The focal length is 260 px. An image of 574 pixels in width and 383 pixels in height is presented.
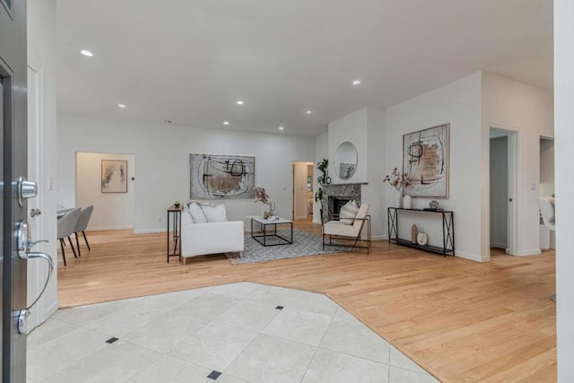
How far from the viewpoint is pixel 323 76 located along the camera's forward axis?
386 centimetres

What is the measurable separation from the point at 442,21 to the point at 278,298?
318 cm

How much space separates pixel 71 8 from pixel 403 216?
18.1 feet

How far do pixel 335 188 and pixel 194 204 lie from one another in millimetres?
3409

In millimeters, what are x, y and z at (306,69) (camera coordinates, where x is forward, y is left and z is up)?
(3625, -267, 1688)

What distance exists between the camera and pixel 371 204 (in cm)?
539

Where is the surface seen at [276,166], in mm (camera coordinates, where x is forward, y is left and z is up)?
(7531, 297, 722)

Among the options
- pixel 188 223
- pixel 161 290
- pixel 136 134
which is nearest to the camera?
pixel 161 290

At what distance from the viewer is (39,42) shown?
2.00m

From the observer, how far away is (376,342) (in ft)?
5.96

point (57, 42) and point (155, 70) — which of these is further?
point (155, 70)

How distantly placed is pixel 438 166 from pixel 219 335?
414cm

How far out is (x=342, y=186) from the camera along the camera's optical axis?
19.7 ft

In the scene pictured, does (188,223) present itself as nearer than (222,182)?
Yes

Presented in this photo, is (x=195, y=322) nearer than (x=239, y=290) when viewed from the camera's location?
Yes

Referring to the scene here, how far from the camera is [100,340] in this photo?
5.98 feet

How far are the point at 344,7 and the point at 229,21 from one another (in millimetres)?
1127

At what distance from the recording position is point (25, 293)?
690 mm

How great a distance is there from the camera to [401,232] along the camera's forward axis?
5.16m

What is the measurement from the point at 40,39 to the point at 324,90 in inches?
138

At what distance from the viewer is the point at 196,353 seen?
1679mm

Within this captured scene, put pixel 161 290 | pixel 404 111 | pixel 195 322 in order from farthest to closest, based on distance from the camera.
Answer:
pixel 404 111 → pixel 161 290 → pixel 195 322

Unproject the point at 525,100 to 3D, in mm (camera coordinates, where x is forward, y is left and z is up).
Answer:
(4152, -3775, 1436)
